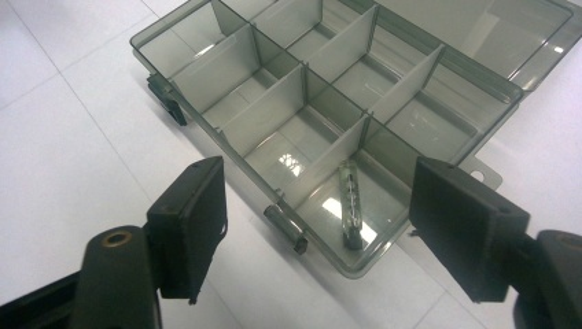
So how far away from us is the box at pixel (309, 117) in this picture? Report lengths in inches. Roughly is fine.
Answer:
I'd say 8 inches.
For this photo, is point (120, 37) or point (221, 65) closer to the camera?
Answer:
Point (221, 65), I think.
Give me the range from the camera to point (96, 288). Report lengths in inches. Roughly is fine.
Answer:
It's about 2 inches away.
What is the direct line distance between point (155, 56) and the box at pixel (309, 117)? Report lengths in inches. Roughly is fine.
Answer:
Somewhere around 4 inches.
What is the distance between the camera and point (544, 14)? Report lengths in inches. Roughly is fine.
Answer:
Roughly 9 inches.
How far does point (155, 56) lie from the point of view of this shot? Report lengths in inches. Roughly is fine.
Answer:
Roughly 8 inches.
does point (503, 218) sit further than 4 inches away from the lens
Answer:
no
